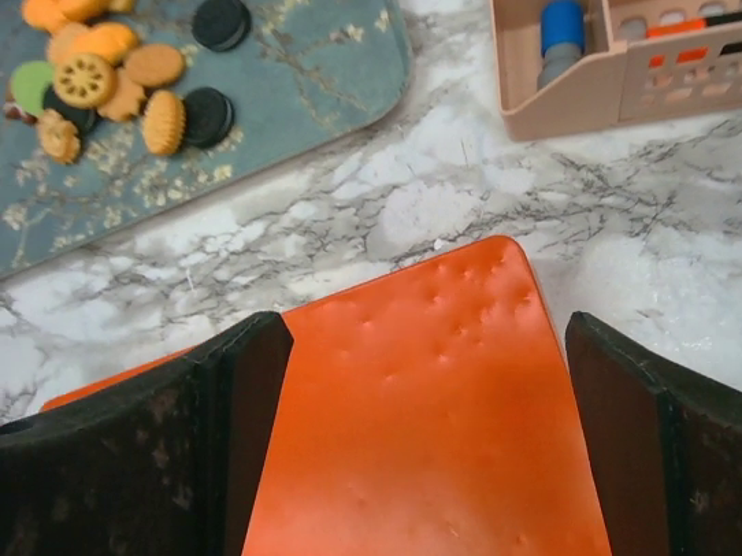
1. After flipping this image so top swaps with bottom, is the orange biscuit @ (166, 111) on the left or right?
Left
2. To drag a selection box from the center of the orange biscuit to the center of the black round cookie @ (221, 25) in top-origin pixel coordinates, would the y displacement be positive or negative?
Negative
